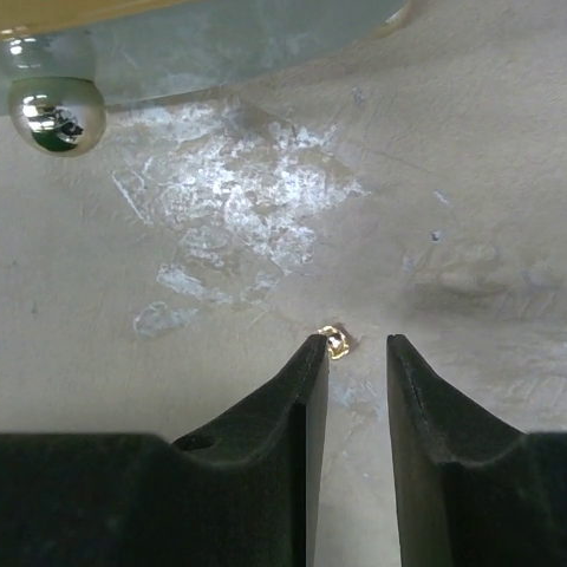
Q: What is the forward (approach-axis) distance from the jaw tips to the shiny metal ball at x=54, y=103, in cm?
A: 3.5
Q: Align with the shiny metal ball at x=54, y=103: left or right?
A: left
